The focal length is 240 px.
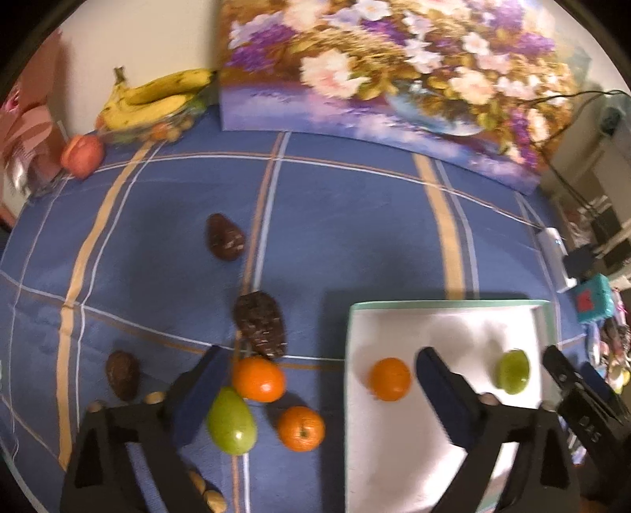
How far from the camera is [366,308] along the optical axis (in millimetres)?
186

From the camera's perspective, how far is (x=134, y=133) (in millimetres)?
239

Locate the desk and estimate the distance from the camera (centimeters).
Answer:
(355, 220), 24.1 centimeters

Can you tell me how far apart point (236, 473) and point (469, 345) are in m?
0.245

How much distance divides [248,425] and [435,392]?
0.401 ft

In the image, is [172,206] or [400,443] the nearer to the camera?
[400,443]

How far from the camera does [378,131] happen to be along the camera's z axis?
0.288m

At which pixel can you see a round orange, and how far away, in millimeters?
(389, 378), 160 millimeters

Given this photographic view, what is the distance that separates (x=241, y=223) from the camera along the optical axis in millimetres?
225

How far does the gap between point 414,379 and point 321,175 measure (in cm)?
23.4

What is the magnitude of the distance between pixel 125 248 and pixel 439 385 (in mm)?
292

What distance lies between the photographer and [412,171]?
0.287 metres

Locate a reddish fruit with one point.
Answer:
[82,154]

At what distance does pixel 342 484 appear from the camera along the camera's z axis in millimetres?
146

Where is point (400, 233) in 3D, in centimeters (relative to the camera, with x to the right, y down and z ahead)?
(8.5, -4.6, 24.1)

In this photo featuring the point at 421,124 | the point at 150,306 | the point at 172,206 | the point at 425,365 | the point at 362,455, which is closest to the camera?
the point at 425,365

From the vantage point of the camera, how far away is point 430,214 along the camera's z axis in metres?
0.256

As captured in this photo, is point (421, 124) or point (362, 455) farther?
point (421, 124)

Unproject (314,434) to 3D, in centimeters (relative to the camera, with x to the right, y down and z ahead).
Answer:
(-0.4, 10.9, 14.4)

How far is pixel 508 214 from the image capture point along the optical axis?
0.970 feet
